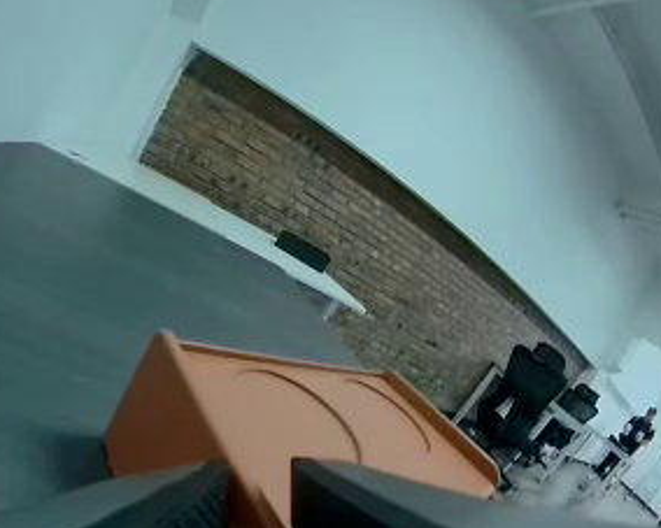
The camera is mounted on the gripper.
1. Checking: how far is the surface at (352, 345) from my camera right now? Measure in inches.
About 93.6 inches.
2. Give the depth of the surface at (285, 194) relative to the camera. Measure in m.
About 1.867 metres.
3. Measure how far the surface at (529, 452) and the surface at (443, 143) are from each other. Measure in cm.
About 223.9 centimetres.
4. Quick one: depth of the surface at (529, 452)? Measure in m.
About 2.321 metres.
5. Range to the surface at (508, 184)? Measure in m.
About 2.300 metres.
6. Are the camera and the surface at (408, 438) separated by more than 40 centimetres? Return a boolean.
False
